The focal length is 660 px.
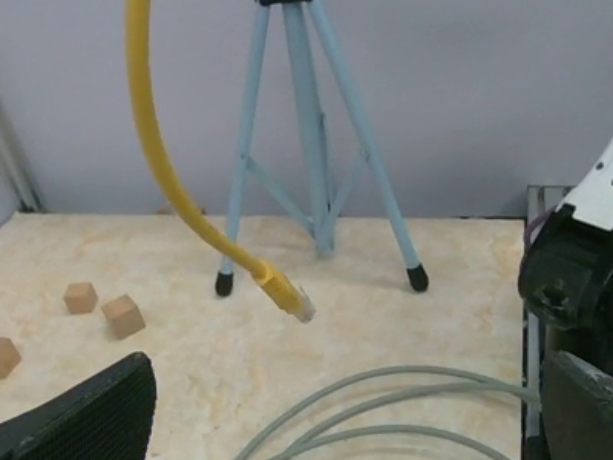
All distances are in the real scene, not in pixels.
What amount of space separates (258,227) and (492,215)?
1.002 feet

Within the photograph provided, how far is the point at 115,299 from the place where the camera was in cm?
71.1

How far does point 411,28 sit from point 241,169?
25.5cm

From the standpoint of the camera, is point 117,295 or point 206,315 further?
point 117,295

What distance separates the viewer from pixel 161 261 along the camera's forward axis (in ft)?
2.672

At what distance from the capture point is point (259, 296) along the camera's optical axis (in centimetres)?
72.5

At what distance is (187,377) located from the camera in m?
0.635

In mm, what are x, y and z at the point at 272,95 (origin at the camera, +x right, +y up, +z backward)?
(-41, 163, -835)

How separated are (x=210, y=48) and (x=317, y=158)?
8.88 inches

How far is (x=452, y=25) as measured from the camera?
741 mm

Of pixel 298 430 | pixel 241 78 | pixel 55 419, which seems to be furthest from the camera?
pixel 241 78

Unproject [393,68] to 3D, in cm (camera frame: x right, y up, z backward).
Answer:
(10.2, 18.7, -78.5)

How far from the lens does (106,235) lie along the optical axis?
34.95 inches

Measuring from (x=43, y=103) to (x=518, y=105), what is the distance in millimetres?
628

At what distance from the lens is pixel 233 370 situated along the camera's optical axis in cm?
63.3

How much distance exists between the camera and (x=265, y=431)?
1.824 feet
